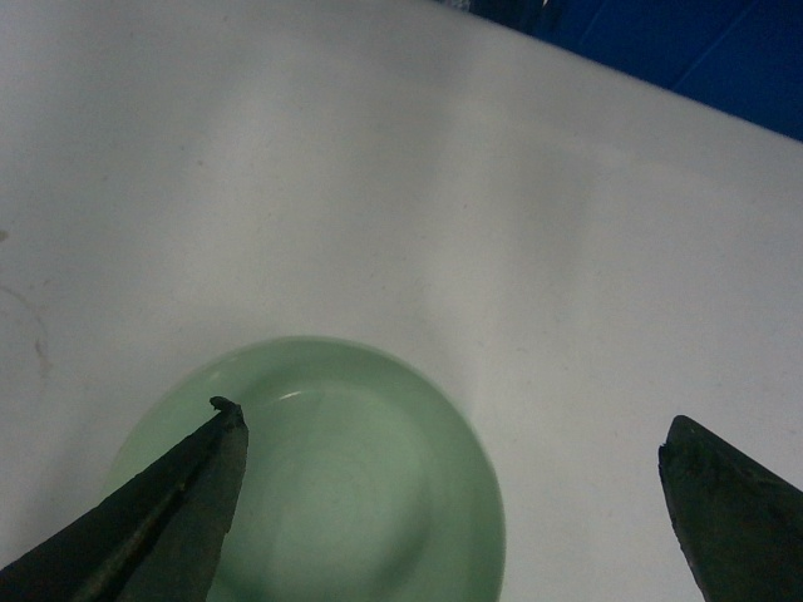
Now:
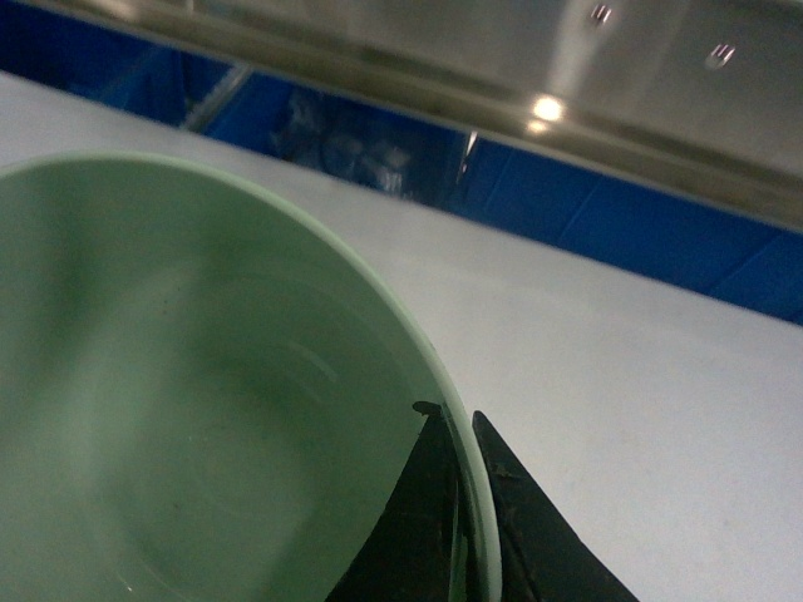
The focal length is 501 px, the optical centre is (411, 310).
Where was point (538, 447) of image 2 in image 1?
[645, 378]
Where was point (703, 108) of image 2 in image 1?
out of view
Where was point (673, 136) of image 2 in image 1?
out of view
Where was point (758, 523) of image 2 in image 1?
out of view
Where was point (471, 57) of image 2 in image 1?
out of view
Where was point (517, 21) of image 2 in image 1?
out of view
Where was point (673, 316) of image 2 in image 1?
out of view
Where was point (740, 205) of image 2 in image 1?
out of view
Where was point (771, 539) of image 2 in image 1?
out of view
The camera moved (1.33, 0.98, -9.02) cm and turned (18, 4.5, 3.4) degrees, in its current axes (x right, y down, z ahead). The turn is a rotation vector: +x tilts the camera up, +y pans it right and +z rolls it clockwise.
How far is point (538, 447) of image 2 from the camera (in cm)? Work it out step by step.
In image 1: (645, 378)
Lens distortion: small
Corrected for the turn = (645, 378) rotated by (-18, -4.5, -3.4) degrees = (626, 531)
Parallax in x = 626 - 538 = 88 px
Pixels from centre = 626 - 411 = 215 px
Depth = (focal length · move right - pixels from centre · move ahead) / parallax = (501 · 1.33 - 215 · (-9.02)) / 88 = (666.33 - (-1939.3)) / 88 = 2605.63 / 88 = 29.6 cm
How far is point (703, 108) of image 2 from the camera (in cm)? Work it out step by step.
In image 1: out of view, so can't triangulate
Depth ≈ 25.2 cm
